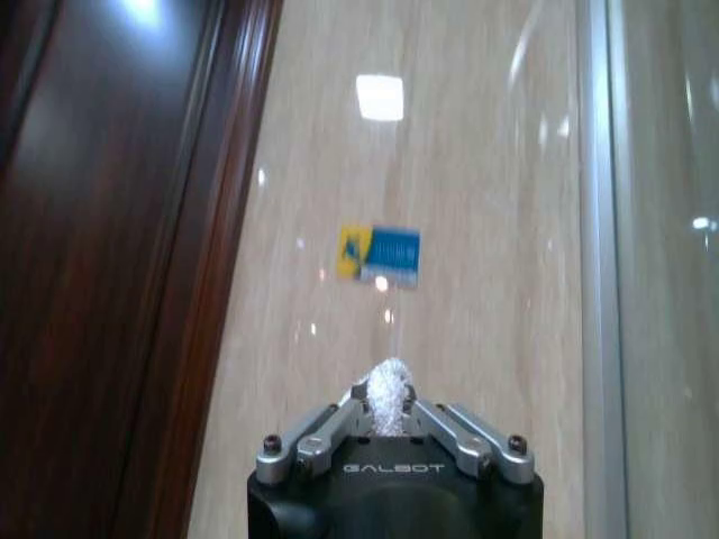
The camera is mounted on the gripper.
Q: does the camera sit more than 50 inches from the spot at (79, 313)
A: No.
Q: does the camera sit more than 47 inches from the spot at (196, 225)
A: No.
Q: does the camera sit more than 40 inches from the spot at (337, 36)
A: No.
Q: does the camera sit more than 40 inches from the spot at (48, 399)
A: No.
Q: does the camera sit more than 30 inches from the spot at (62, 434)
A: No.
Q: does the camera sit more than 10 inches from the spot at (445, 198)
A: Yes.
